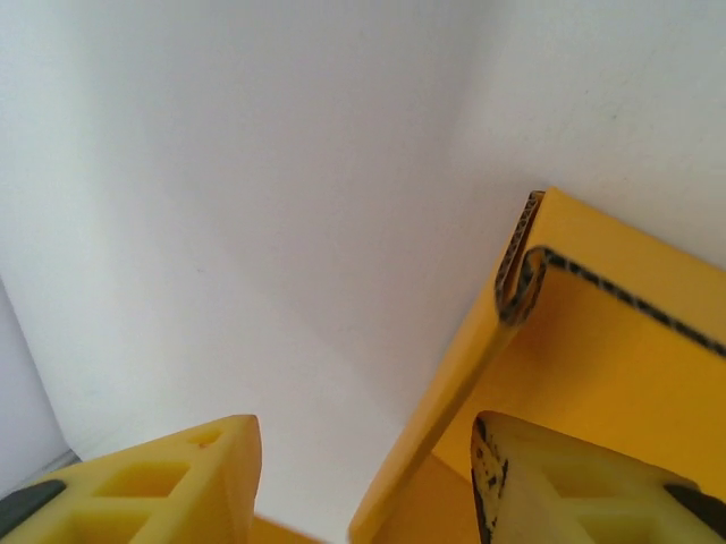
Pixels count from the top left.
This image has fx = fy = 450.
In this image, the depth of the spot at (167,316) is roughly 23 cm.
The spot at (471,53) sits 9 cm from the camera.
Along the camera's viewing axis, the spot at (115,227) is 22 cm out.
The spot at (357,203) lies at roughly 13 cm from the camera.
